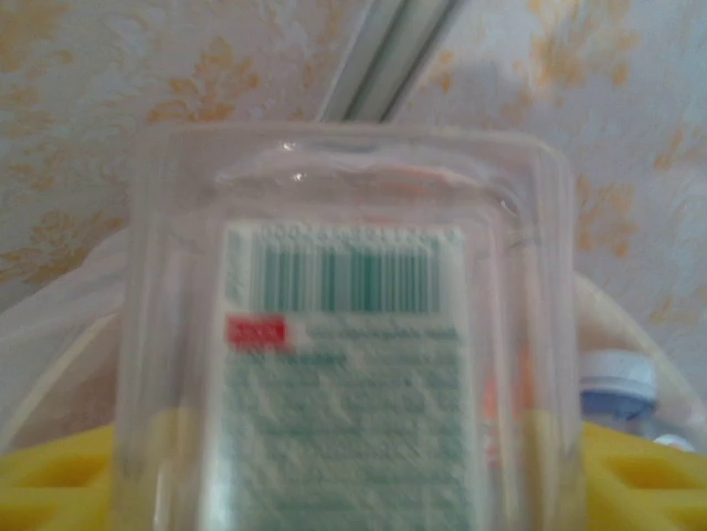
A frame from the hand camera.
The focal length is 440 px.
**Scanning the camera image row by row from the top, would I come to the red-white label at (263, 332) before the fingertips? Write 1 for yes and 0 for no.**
1

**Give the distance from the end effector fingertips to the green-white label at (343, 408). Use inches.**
1.6

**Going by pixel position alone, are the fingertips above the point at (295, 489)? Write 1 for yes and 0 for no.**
1

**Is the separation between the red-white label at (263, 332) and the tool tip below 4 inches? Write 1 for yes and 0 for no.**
1

